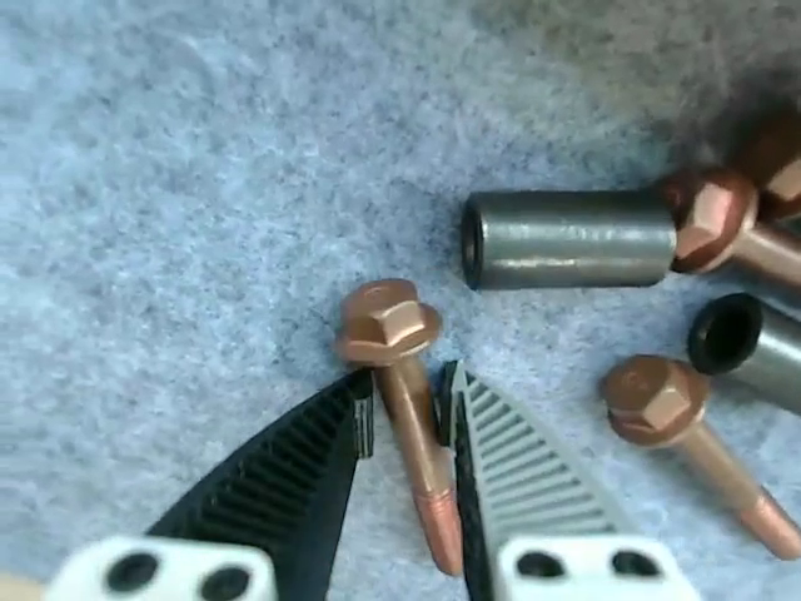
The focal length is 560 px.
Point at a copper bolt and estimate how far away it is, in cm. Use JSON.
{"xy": [769, 157], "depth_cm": 9.7}
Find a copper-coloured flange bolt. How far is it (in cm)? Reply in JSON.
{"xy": [655, 395], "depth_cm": 10.7}
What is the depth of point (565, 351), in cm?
11.9
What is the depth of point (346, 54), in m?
0.095
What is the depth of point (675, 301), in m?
0.116
